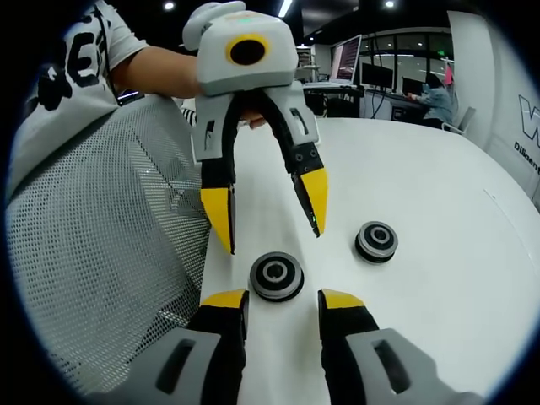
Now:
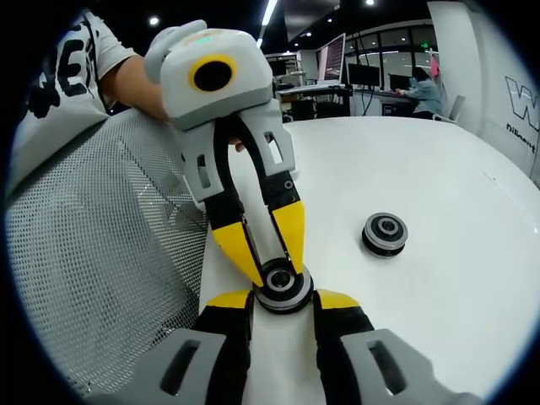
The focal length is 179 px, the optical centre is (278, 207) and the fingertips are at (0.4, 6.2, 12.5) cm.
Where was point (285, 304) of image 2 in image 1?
[278, 293]
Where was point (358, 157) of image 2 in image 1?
[362, 162]
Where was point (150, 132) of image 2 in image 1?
[160, 121]
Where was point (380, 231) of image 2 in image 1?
[372, 239]
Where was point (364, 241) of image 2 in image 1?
[356, 247]
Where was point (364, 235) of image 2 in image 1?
[357, 242]
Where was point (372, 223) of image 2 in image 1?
[365, 231]
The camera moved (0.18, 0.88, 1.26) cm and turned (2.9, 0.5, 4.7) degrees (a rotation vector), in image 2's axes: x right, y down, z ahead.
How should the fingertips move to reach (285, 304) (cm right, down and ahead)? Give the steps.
In image 1: (278, 293)
Lens distortion: too large to triangulate
Depth by eye ≈ 10.5 cm
Right of the camera ≈ 0.4 cm
Down from the camera ≈ 6.4 cm
Offset = (right, down, depth) - fingertips = (0.4, 6.4, 10.5) - (0.4, 6.2, 12.5) = (0.0, 0.2, -2.0) cm
Between the fingers? yes
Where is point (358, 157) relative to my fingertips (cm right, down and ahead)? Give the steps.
In image 1: (362, 162)
Lens distortion: small
With the camera's turn undone = (362, 162) rotated by (-2.9, -0.5, -4.7) degrees = (356, 165)
Parallax in y = 165 - 157 = 8 px, too small to triangulate
Depth by eye ≈ 28.3 cm
Right of the camera ≈ 14.0 cm
Down from the camera ≈ -8.7 cm
Offset = (right, down, depth) - fingertips = (14.0, -8.7, 28.3) - (0.4, 6.2, 12.5) = (13.6, -14.9, 15.8) cm
Between the fingers? no
